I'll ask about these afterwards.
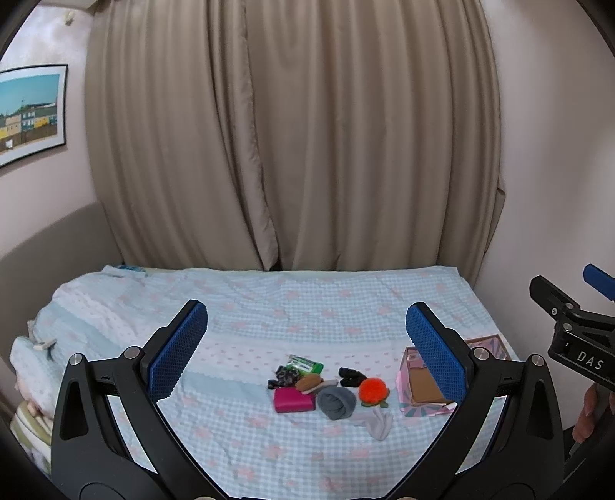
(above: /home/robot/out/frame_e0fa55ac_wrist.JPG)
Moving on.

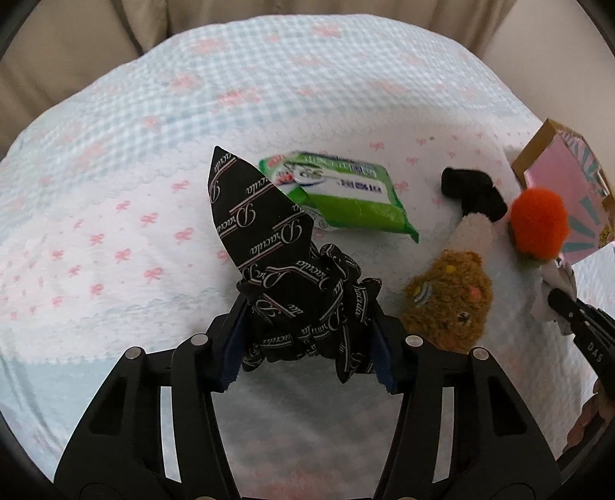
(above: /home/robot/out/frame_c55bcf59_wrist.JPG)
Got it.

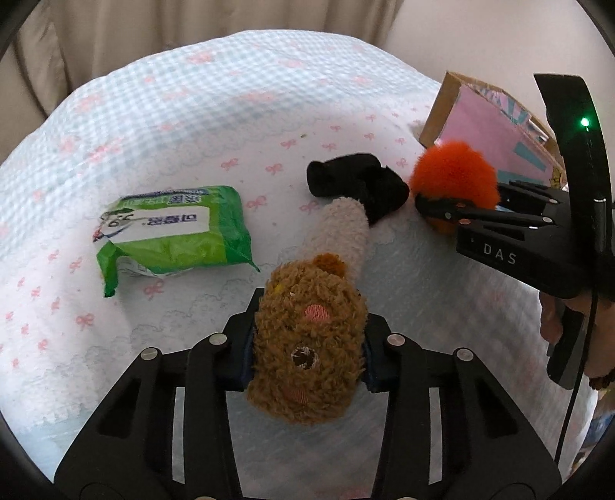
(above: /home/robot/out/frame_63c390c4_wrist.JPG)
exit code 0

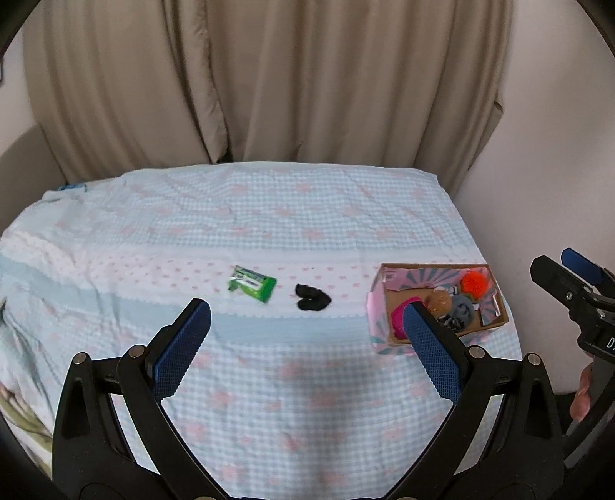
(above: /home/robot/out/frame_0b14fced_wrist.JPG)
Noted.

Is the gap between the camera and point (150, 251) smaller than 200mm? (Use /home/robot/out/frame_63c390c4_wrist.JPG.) Yes
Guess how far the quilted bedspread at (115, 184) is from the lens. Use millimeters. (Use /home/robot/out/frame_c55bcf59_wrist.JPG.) 167
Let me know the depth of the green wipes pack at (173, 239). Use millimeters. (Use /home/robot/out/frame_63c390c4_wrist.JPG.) 111
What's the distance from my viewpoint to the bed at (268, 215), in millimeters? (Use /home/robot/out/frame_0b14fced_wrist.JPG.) 689
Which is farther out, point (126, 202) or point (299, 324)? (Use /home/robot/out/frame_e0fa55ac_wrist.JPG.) point (126, 202)
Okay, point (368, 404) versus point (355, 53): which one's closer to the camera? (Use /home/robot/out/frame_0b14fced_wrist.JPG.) point (368, 404)
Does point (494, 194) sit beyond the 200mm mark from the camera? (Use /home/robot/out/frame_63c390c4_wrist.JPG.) No
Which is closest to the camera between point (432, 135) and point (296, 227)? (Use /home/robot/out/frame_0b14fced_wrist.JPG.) point (296, 227)
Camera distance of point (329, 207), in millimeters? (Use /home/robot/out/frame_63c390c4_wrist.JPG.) 155
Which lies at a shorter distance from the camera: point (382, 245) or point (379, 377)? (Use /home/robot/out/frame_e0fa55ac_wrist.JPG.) point (379, 377)
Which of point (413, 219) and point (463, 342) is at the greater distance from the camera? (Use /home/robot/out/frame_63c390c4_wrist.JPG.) point (413, 219)
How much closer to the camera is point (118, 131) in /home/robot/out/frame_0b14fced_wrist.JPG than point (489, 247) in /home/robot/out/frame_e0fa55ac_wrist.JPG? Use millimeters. 208
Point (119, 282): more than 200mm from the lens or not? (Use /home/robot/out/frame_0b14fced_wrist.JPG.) Yes
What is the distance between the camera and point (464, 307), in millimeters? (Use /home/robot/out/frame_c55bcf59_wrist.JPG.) 107
